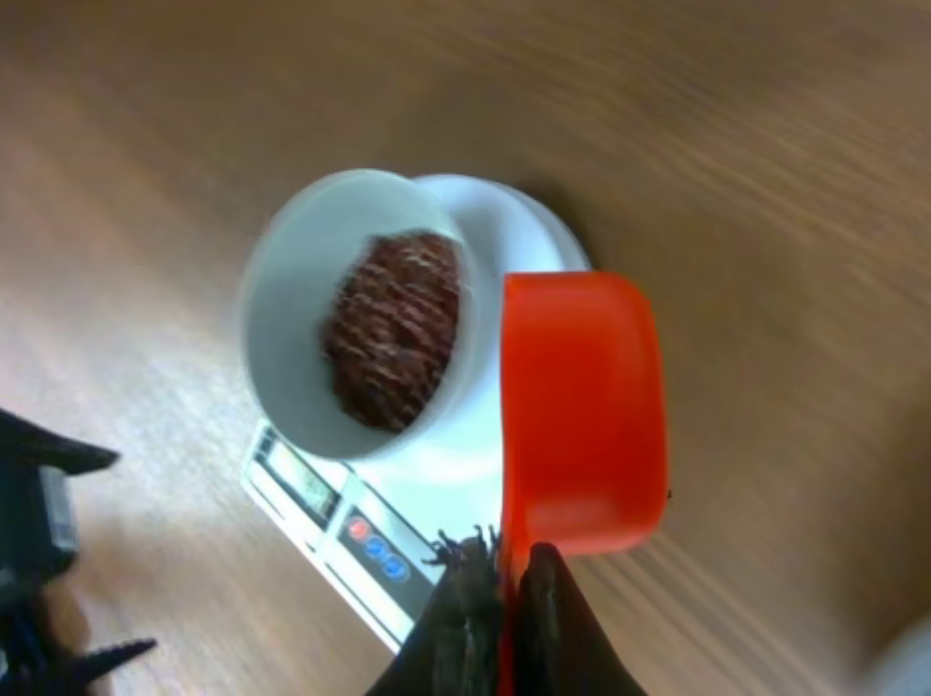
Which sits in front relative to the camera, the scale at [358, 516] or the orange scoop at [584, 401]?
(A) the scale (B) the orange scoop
B
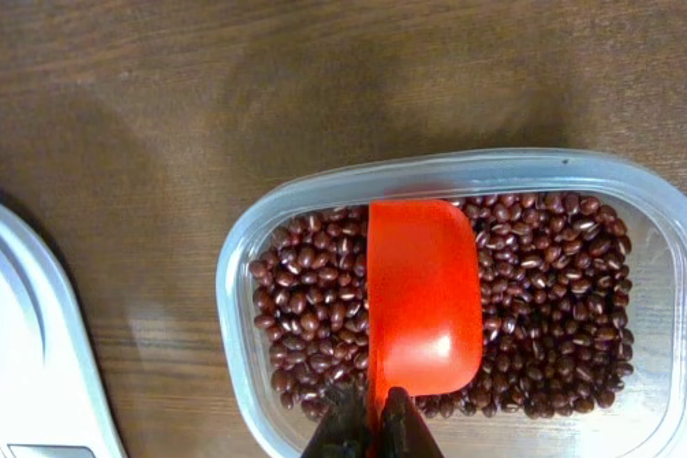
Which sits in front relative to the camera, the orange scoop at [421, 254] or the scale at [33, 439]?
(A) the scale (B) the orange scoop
B
